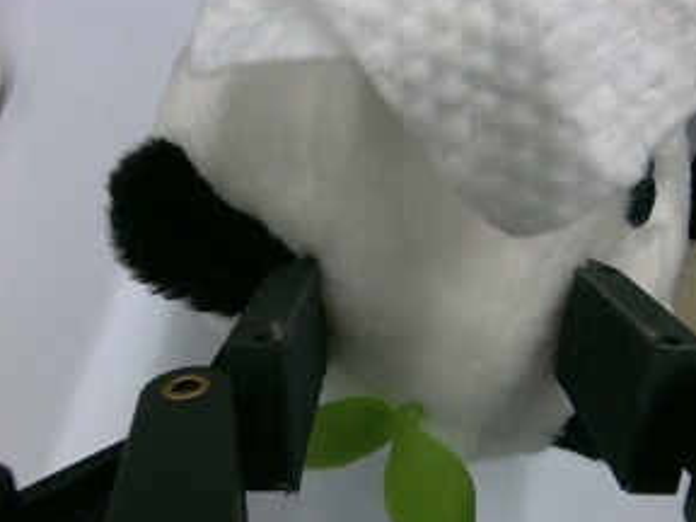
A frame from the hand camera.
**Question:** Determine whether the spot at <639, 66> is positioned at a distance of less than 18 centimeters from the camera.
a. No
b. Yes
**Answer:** b.

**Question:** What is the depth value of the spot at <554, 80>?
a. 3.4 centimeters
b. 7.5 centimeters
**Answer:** b.

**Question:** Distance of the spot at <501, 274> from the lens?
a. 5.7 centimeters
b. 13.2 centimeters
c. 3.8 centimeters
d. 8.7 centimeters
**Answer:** d.

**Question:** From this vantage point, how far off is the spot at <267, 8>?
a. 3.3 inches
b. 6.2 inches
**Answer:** a.

